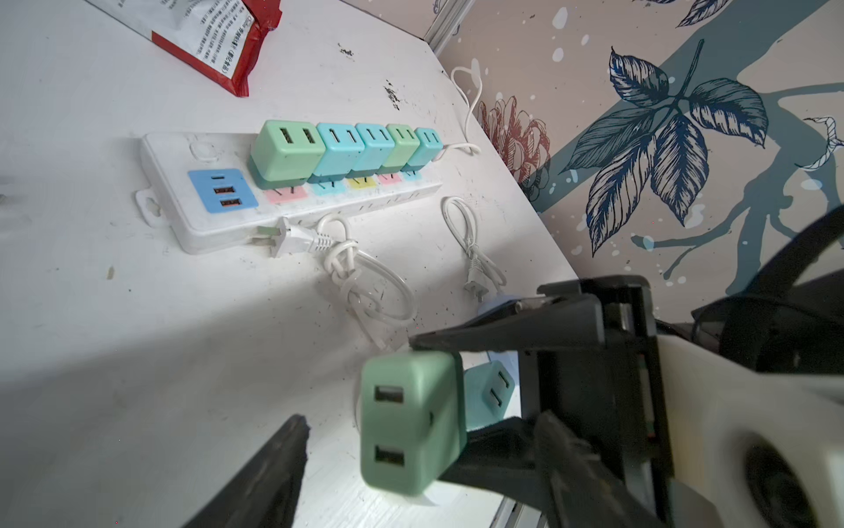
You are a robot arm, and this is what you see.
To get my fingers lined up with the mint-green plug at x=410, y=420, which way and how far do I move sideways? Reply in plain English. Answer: It comes to 0.1 in to the left.
